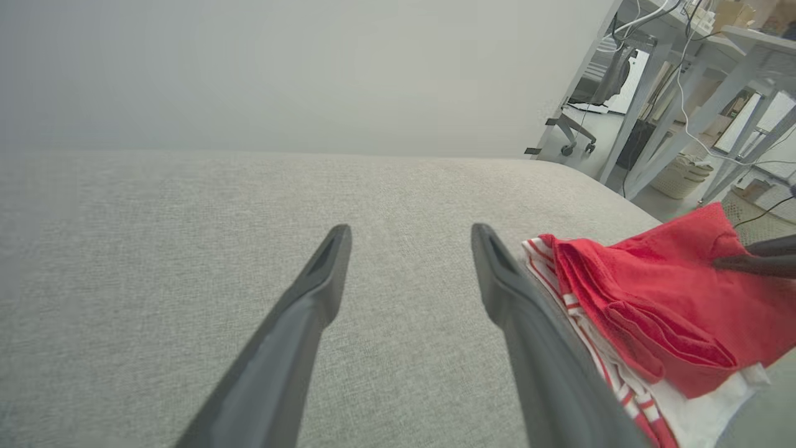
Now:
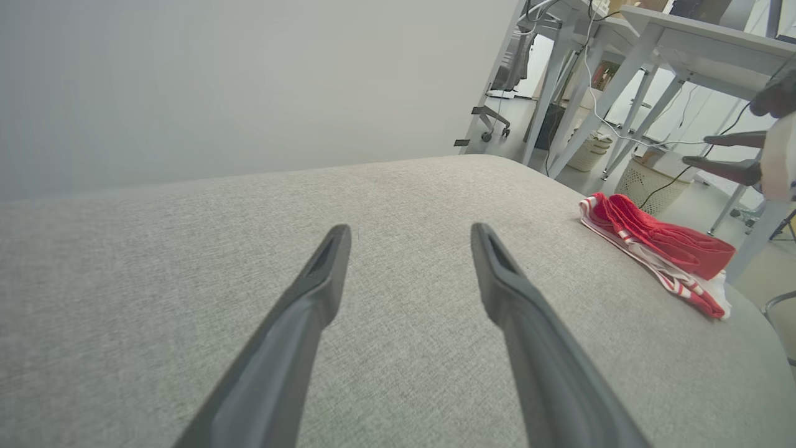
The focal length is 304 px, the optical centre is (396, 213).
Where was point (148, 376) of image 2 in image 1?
[309, 242]
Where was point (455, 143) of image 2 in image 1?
[526, 151]
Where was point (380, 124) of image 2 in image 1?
[456, 126]
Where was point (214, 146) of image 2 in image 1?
[325, 132]
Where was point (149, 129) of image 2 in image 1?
[284, 115]
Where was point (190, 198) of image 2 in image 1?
[321, 161]
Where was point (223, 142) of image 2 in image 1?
[332, 130]
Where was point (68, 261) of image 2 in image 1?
[262, 184]
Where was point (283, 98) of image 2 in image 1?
[380, 99]
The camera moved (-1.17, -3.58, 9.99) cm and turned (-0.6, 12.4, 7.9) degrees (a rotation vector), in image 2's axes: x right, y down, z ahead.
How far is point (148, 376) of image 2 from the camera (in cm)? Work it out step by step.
In image 1: (309, 242)
Lens distortion: too large to triangulate
Depth ≈ 12.3 cm
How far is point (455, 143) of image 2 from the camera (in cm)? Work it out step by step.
In image 1: (526, 151)
Lens distortion: small
Corrected for the turn = (526, 151) rotated by (0.6, -12.4, -7.9) degrees = (445, 140)
Shift in x = 445 - 455 = -10 px
Pixels from centre = 445 - 396 = 49 px
Depth = (focal length * move right - pixels from centre * move ahead) / shift = (304 * (-1.17) - 49 * 9.99) / (-10) = (-355.68 - 489.51) / (-10) = -845.19 / (-10) = 84.5 cm
